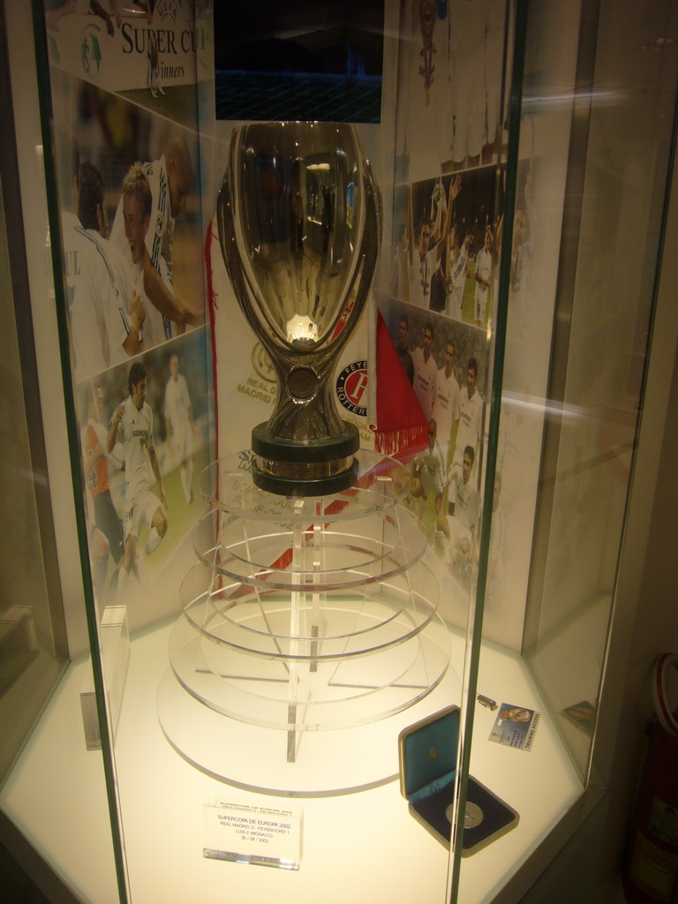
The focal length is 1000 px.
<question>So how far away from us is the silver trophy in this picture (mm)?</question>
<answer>1064 mm.</answer>
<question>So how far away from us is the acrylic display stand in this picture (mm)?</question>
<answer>1229 mm.</answer>
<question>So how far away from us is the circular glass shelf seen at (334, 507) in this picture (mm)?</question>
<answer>1266 mm.</answer>
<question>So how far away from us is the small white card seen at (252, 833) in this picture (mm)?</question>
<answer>1064 mm.</answer>
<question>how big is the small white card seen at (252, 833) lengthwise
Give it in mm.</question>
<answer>102 mm.</answer>
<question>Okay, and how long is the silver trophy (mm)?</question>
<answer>394 mm.</answer>
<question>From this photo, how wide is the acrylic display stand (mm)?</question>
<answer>335 mm.</answer>
